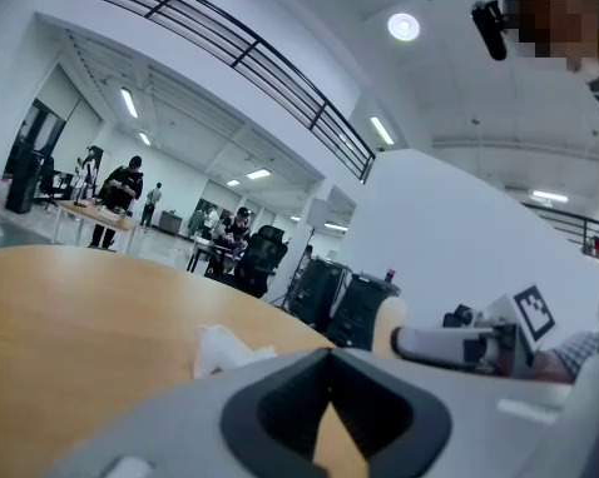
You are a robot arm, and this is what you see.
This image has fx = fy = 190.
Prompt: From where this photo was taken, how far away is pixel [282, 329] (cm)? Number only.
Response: 58.5

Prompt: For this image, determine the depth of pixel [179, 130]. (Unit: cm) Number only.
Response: 356.2

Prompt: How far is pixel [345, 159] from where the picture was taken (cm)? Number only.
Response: 362.7

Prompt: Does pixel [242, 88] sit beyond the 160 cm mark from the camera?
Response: yes

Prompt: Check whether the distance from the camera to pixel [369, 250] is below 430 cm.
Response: yes

